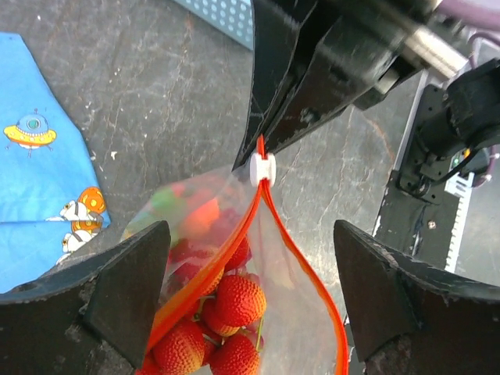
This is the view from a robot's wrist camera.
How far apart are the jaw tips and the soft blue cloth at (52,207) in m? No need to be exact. About 0.30 meters.
